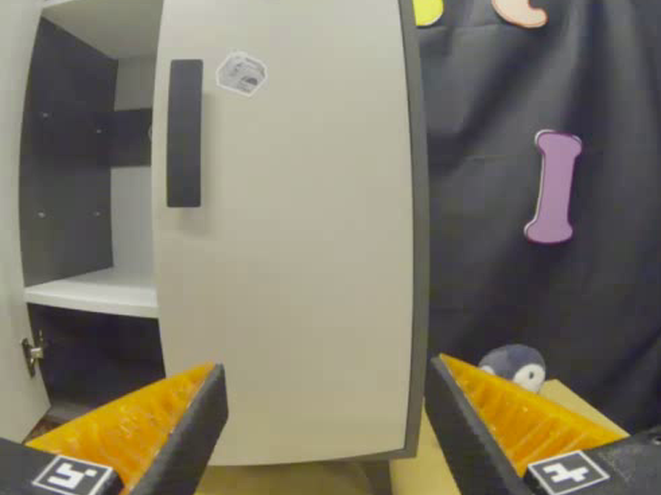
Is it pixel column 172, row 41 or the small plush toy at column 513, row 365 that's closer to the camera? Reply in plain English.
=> Should be pixel column 172, row 41.
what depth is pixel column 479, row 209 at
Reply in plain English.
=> Approximately 0.934 m.
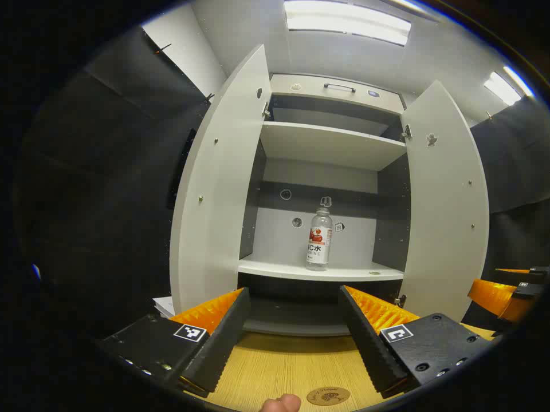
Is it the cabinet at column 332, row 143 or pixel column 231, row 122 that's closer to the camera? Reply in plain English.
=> Should be pixel column 231, row 122.
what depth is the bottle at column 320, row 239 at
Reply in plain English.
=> Approximately 0.453 m.
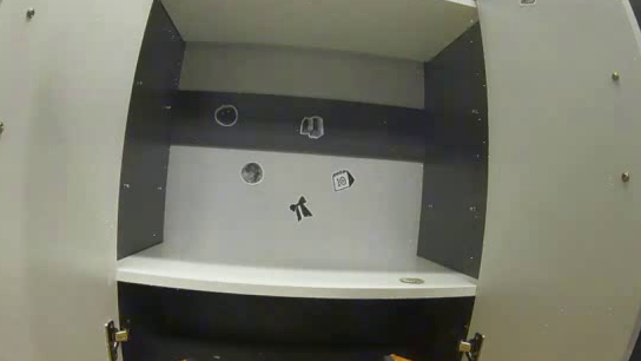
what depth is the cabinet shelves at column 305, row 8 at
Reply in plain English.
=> Approximately 0.518 m.
